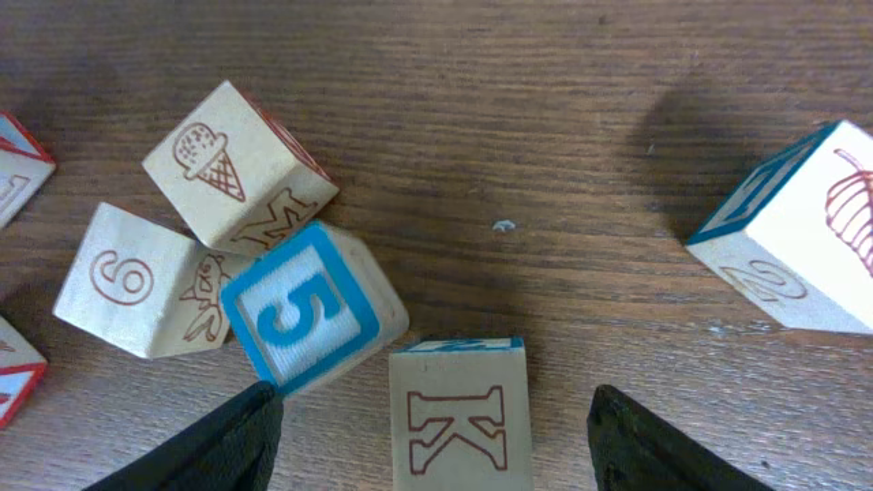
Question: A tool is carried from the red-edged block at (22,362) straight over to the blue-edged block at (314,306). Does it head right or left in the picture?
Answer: right

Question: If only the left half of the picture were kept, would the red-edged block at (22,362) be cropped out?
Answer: no

